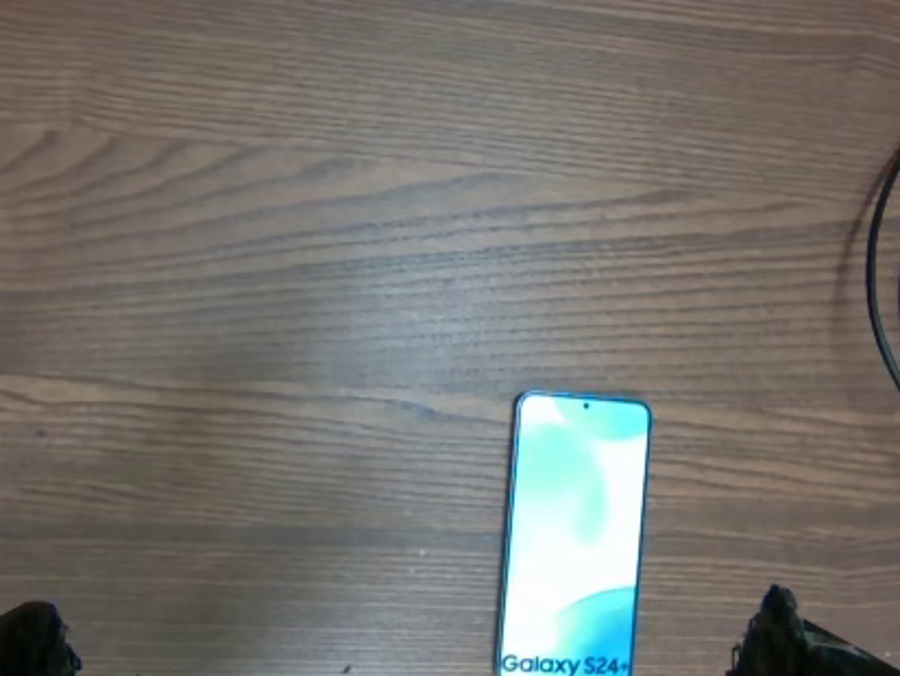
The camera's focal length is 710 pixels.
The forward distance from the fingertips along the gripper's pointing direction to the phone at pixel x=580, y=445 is 0.257 meters.
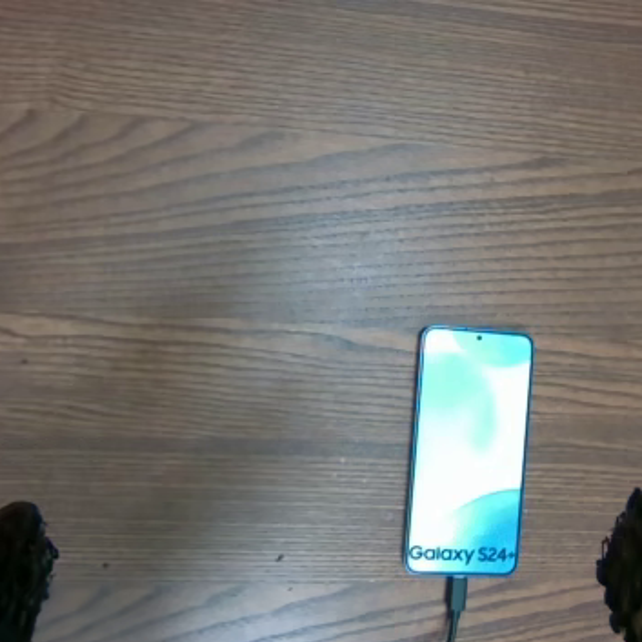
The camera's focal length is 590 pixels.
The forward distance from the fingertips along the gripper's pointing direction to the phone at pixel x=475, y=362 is 0.259 meters.
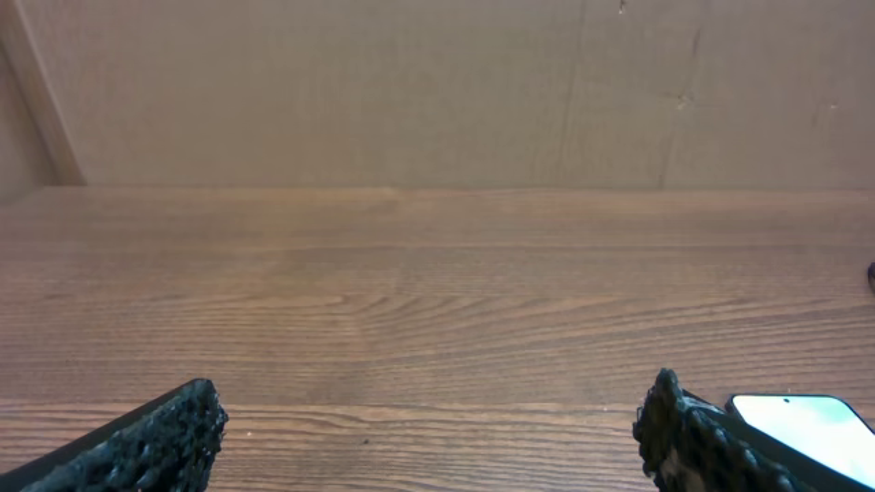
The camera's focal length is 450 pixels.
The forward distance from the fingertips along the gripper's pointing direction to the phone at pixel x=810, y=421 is 0.130 meters.
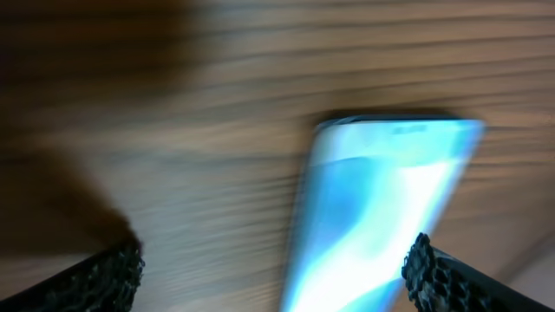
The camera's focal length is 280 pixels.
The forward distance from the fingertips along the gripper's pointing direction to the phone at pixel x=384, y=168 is 0.030 meters.
